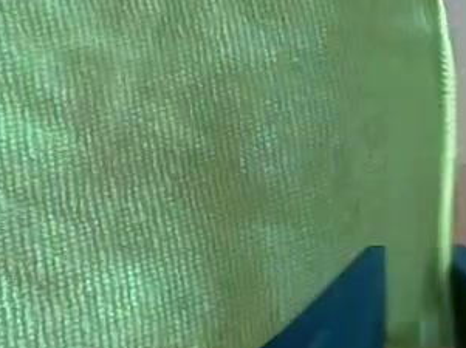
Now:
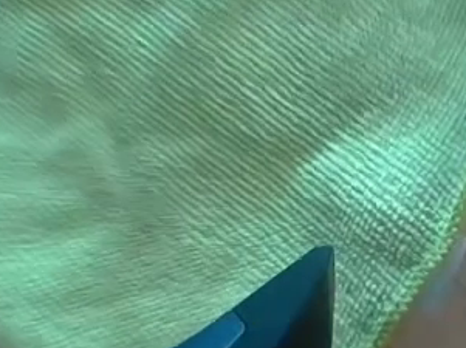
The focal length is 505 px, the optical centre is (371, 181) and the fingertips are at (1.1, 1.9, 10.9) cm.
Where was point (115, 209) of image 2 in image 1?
[92, 132]
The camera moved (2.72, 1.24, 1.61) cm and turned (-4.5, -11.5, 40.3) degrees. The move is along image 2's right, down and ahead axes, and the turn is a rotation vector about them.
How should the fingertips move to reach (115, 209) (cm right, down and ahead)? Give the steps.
Match in image 1: (92, 132)
Lens distortion: small
Without the rotation = (92, 132) rotated by (4.5, 11.5, -40.3) degrees = (224, 244)
Disparity in x = 224 - 115 = 109 px
Pixels from centre = 224 - 371 = -147 px
Depth = (focal length · move right - pixels from centre · move ahead) / disparity = (505 · 2.72 - (-147) · 1.61) / 109 = (1373.6 - (-236.67)) / 109 = 1610.27 / 109 = 14.8 cm
Right of the camera = (x - centre x) · depth / focal length = (115 - 371) · 14.8 / 505 = -7.5 cm
Down from the camera = (y - centre y) · depth / focal length = (209 - 181) · 14.8 / 505 = 0.8 cm
From the fingertips = (right, down, depth) - fingertips = (-7.5, 0.8, 14.8) - (1.1, 1.9, 10.9) = (-8.6, -1.1, 3.9) cm
Between the fingers? no
